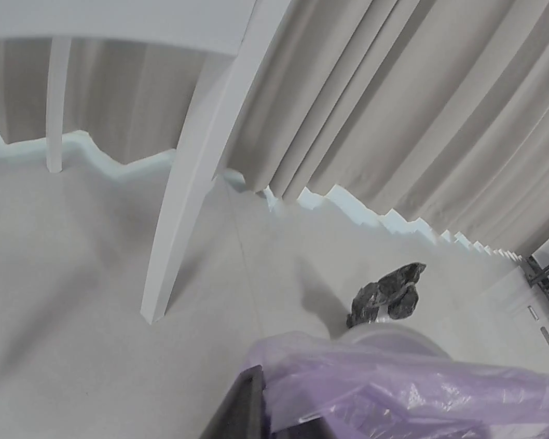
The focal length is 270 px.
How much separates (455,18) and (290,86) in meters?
0.45

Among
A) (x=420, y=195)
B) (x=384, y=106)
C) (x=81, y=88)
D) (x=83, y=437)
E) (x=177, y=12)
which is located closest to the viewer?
(x=177, y=12)

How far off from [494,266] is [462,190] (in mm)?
848

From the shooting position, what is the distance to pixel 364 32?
44.3cm

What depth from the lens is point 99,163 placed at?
513 mm

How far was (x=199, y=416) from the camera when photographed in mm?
281

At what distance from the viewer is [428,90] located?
2.150 feet

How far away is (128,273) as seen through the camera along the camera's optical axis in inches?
14.87

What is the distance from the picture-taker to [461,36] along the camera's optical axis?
0.54 m

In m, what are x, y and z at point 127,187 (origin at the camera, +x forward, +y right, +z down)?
(0.508, -0.302, -0.069)

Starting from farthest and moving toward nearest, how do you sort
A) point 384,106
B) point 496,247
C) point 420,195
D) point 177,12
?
point 496,247
point 420,195
point 384,106
point 177,12

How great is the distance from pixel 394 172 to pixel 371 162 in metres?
0.08

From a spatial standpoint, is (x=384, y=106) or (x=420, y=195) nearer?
(x=384, y=106)

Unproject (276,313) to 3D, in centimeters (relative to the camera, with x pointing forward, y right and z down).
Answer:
(46.1, 0.4, 16.6)

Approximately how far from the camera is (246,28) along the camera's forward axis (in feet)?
0.43

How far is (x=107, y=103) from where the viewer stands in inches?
17.90

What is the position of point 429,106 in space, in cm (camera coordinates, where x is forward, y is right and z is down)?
(68.8, 44.9, -32.7)

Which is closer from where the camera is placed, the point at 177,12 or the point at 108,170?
the point at 177,12

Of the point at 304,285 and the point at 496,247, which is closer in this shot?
the point at 304,285

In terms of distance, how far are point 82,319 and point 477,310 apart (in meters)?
1.21

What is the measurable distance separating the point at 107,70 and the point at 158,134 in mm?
173

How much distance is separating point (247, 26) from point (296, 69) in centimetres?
42.6

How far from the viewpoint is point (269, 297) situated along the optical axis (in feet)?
1.57
